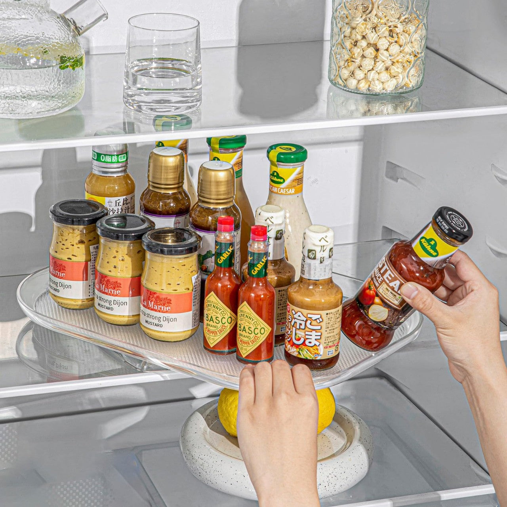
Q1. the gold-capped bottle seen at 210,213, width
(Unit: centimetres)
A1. 5.0 cm.

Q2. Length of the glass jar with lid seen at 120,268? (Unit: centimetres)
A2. 10.8 cm.

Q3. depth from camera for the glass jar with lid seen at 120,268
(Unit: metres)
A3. 1.131 m.

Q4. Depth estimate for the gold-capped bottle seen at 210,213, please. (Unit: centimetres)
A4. 114.5 cm.

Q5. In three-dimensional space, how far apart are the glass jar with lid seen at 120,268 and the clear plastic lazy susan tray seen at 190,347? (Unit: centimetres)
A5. 10.5 cm.

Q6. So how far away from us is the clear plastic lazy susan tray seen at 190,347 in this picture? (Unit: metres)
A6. 1.148 m.

